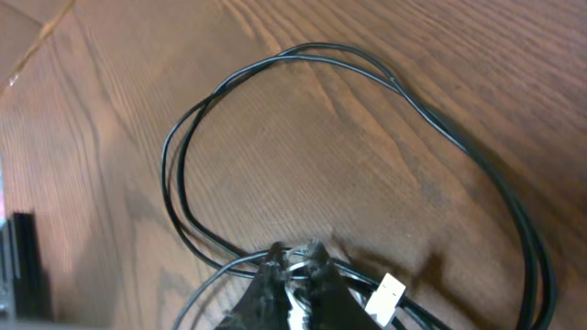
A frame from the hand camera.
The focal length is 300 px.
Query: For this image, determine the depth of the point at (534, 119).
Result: 17.9 centimetres
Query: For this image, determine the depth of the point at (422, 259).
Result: 18.5 centimetres
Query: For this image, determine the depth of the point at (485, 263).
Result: 17.0 centimetres
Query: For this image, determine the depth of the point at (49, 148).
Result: 44.5 centimetres
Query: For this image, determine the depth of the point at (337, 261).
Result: 20.8 centimetres
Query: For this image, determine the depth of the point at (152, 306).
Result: 27.1 centimetres
